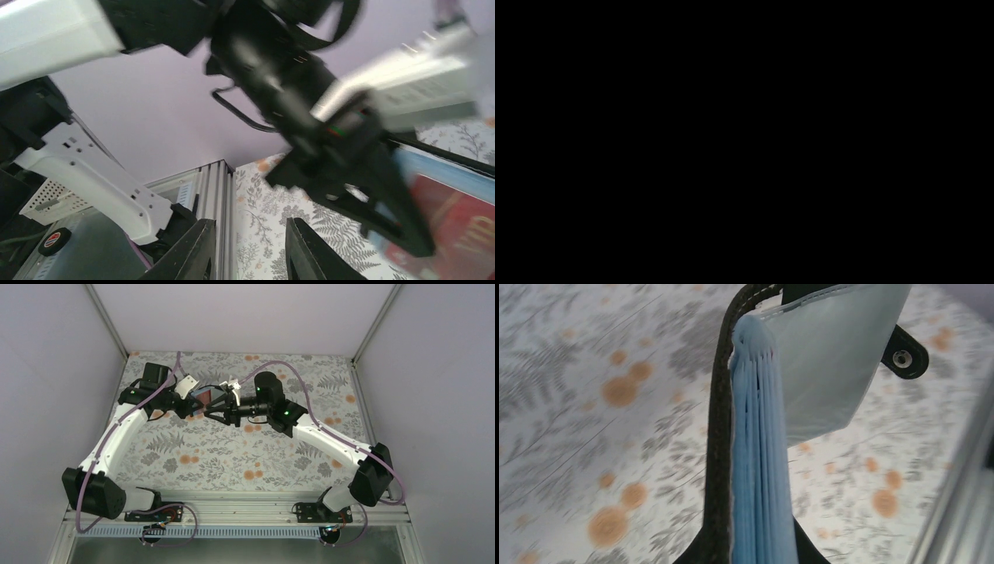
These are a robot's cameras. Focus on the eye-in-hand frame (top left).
How far forward, along the gripper's axis, is the red card near (467, 231) from the tips of the jaws? A rough figure will do.
About 3 centimeters.

What's the lateral misalignment of the red card near (467, 231) relative to the jaws? A rough figure will do.
Something like 11 centimeters to the right.

